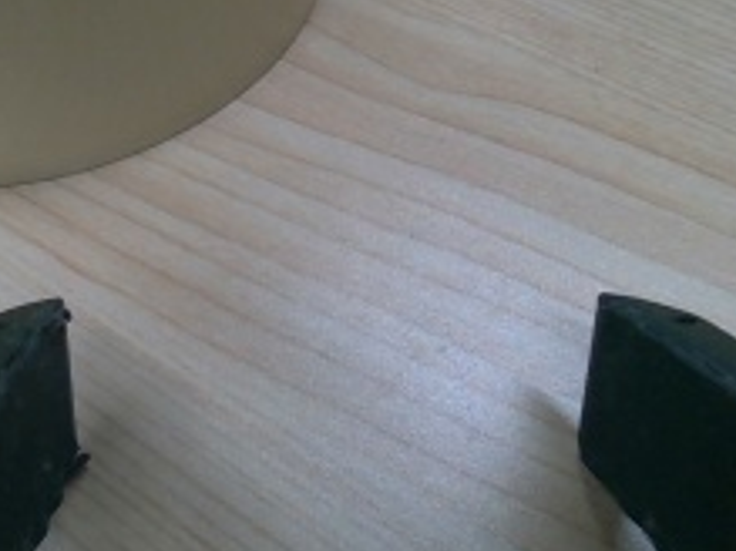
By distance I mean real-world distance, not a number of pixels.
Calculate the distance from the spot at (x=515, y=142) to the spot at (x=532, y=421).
5.3 centimetres
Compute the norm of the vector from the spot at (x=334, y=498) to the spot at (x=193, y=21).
7.7 centimetres
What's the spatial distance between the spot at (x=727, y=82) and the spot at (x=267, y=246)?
9.7 centimetres
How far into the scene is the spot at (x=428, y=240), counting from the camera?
12.6 centimetres
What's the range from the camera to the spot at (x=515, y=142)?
13.9 centimetres
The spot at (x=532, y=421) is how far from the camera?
11.2 centimetres
